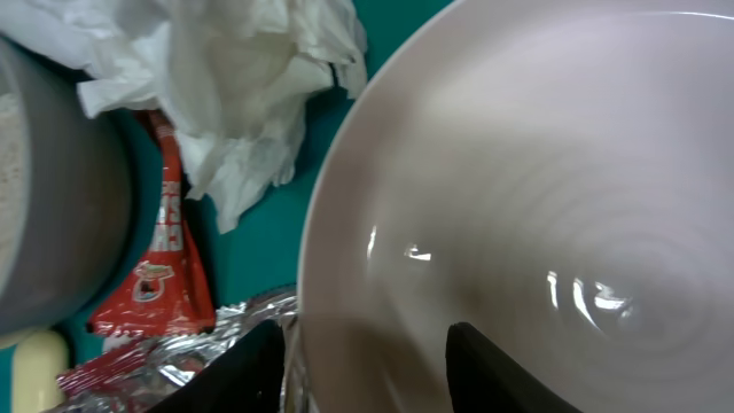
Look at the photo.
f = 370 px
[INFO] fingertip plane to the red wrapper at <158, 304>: 2 cm
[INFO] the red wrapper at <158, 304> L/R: left
